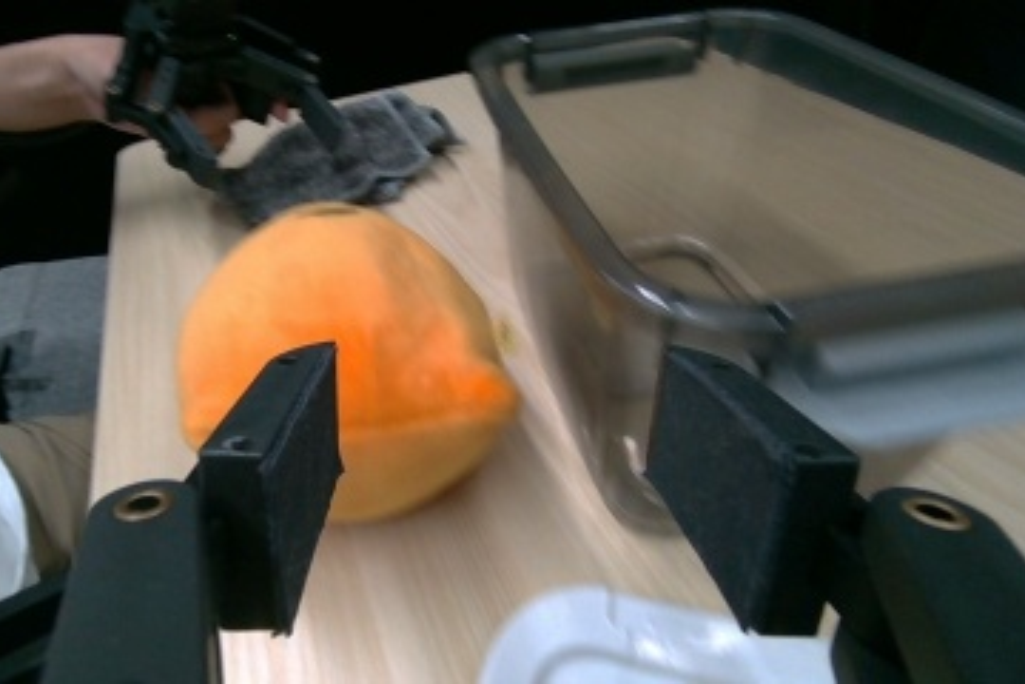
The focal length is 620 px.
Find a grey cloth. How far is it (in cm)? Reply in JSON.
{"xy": [400, 132], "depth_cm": 46.3}
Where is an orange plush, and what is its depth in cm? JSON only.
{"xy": [331, 277], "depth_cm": 20.9}
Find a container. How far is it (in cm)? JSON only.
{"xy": [773, 192], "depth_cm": 32.5}
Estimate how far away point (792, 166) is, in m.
0.307
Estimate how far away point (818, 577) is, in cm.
7.3
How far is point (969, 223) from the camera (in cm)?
22.2
